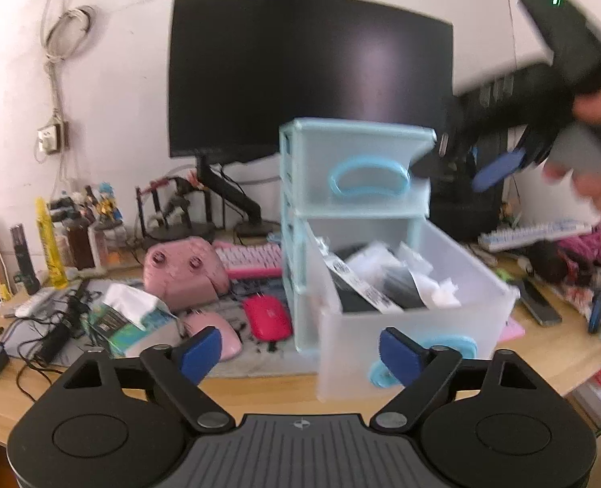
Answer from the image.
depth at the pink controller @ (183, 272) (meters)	0.437
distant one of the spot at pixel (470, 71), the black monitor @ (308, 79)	spot at pixel (470, 71)
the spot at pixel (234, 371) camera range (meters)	0.337
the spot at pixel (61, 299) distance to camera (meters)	0.457
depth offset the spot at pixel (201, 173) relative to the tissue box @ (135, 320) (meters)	0.377
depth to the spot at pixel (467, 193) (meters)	0.758
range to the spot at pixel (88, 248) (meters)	0.562
